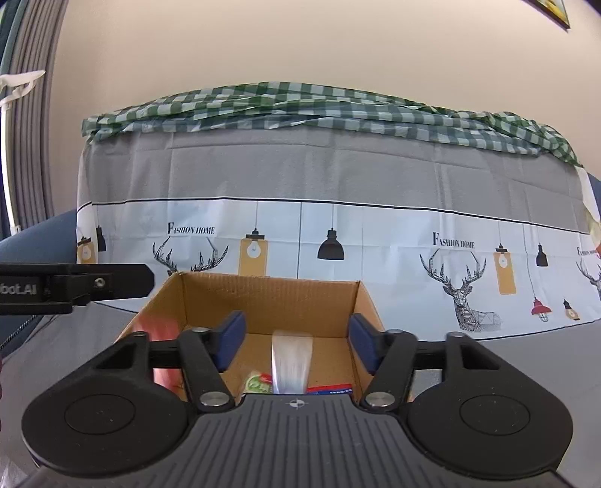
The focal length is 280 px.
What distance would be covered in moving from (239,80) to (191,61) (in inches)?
7.13

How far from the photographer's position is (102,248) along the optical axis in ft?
1.980

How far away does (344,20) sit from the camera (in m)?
0.638

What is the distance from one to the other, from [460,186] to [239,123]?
55.8cm

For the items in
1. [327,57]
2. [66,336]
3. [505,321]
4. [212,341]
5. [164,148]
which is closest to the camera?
[212,341]

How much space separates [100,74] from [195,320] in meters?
0.944

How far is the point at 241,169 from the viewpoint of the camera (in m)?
0.611

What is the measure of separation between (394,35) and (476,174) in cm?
50.5

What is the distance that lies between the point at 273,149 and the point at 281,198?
0.379 ft

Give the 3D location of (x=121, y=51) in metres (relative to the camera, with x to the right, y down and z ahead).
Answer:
(-0.614, -0.702, 0.640)

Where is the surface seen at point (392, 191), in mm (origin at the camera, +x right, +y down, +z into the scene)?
(217, -140, 609)

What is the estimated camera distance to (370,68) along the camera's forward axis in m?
0.688

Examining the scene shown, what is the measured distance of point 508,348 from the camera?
423 millimetres

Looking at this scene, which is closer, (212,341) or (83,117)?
(212,341)

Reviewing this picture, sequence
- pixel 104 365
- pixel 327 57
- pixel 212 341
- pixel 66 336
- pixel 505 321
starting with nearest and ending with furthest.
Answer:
pixel 104 365
pixel 212 341
pixel 66 336
pixel 505 321
pixel 327 57

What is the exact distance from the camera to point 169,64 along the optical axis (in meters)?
0.677

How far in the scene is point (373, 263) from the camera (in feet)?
1.958

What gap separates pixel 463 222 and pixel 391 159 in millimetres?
234

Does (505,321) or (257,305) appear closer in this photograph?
(257,305)

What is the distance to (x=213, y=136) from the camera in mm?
598

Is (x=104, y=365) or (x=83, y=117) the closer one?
(x=104, y=365)

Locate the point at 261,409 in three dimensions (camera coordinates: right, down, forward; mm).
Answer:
(-8, 34, 54)

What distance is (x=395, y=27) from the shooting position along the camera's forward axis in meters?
0.636
